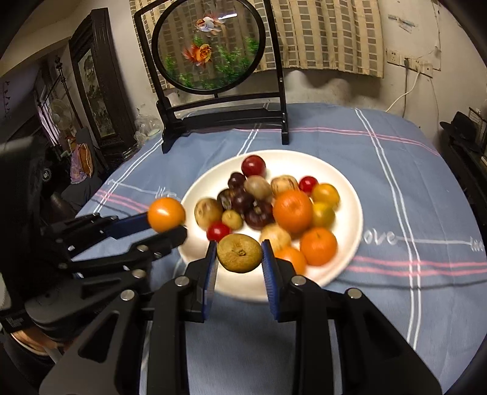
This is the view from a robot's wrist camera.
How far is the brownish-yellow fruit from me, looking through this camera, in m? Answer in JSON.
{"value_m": 0.104}
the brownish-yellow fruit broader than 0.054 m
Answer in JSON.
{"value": false}
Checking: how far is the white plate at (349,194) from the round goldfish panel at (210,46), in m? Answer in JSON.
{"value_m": 0.435}
